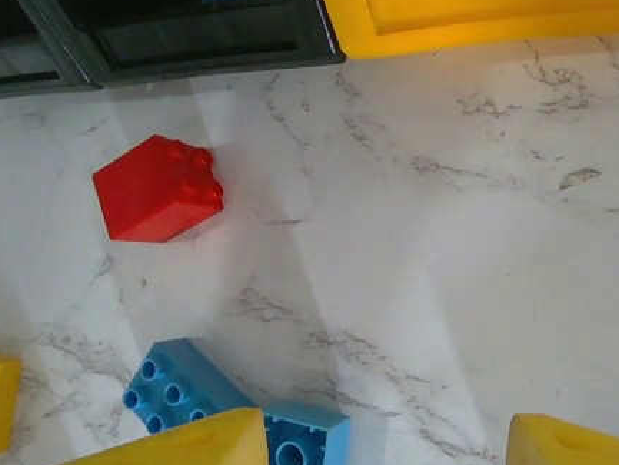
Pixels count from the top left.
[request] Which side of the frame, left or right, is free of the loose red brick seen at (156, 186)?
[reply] Right.
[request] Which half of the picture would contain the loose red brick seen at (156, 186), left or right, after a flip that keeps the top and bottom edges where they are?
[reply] Right.
